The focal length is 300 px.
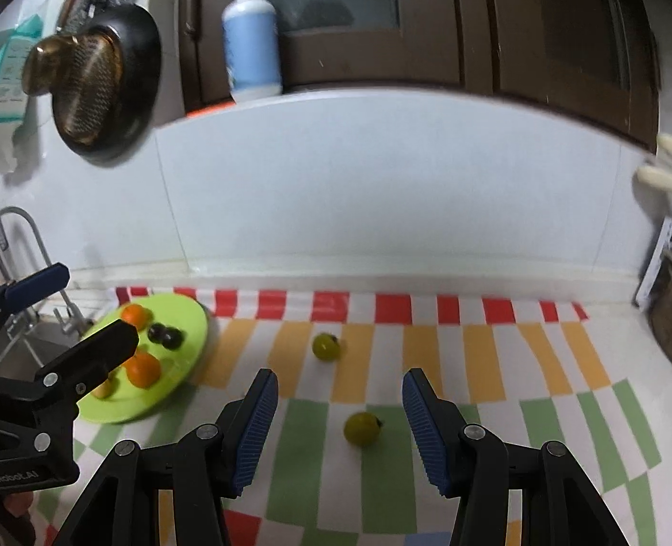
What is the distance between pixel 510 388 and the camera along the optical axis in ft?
0.753

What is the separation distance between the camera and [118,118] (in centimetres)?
23.7

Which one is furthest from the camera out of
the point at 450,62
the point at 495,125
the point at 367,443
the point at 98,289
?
the point at 98,289

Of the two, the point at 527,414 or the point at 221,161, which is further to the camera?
the point at 221,161

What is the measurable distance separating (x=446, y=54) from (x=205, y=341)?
1.479 ft

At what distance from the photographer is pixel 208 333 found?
0.330 metres

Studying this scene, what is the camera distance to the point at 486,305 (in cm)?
32.4

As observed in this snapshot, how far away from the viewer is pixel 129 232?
359mm

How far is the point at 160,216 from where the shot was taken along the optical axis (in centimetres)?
34.2

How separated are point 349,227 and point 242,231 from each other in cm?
12.9

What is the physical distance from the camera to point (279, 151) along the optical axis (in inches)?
11.47

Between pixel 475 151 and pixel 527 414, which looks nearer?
pixel 527 414

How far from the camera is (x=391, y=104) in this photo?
0.832ft

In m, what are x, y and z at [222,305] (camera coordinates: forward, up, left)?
(0.366, -0.041, 0.149)

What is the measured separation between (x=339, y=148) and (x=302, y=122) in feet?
0.156

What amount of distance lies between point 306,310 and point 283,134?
20.3cm

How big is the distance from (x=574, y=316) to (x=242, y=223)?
44.4 centimetres

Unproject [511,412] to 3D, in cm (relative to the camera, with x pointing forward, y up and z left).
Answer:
(20.7, -12.2, -15.7)

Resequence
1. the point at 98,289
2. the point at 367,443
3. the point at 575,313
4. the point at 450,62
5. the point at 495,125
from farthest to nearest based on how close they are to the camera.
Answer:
1. the point at 98,289
2. the point at 575,313
3. the point at 450,62
4. the point at 495,125
5. the point at 367,443

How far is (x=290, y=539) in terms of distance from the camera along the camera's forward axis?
5.34 inches

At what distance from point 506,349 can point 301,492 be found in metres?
0.248

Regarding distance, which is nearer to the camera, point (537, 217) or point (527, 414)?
point (527, 414)

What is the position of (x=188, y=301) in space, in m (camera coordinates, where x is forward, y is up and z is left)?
(0.355, -0.034, 0.195)
